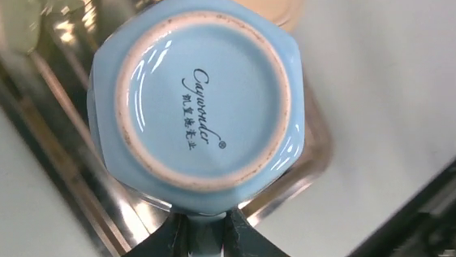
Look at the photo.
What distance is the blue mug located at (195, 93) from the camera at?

8.8 centimetres

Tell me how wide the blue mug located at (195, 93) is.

6.5 centimetres

